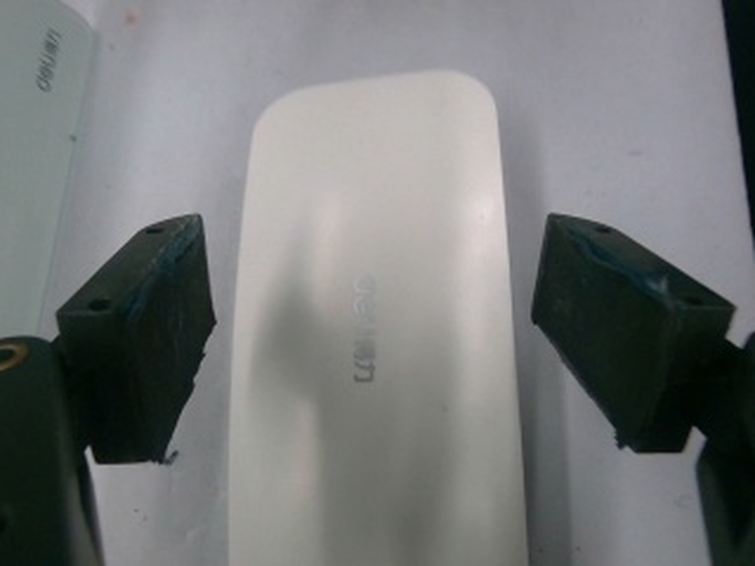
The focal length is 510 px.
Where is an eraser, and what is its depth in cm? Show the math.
Position in the image: (378, 343)
Edges: (234, 318), (510, 318)
Size in pixels = 510 − 234 = 276 px
True size ≈ 6.2 cm
Depth = focal length × true size / size in pixels = 510 × 6.2 / 276 = 11.5 cm
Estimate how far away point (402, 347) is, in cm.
10.9
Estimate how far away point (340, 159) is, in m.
0.123
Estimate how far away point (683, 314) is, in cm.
7.1
